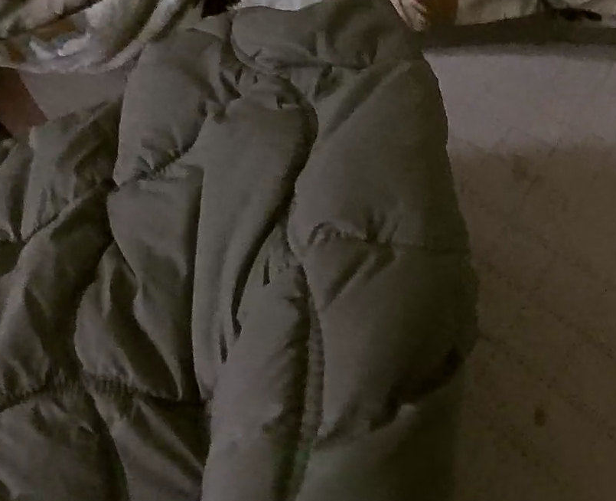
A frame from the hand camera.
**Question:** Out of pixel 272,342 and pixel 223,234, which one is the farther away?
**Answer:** Pixel 223,234 sits farther back.

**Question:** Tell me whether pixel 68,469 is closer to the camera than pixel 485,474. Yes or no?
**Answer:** yes

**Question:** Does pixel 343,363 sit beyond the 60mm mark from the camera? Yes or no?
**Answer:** yes

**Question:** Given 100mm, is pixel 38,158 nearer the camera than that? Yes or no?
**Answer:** no

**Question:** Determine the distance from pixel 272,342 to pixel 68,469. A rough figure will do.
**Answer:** 69mm or so.

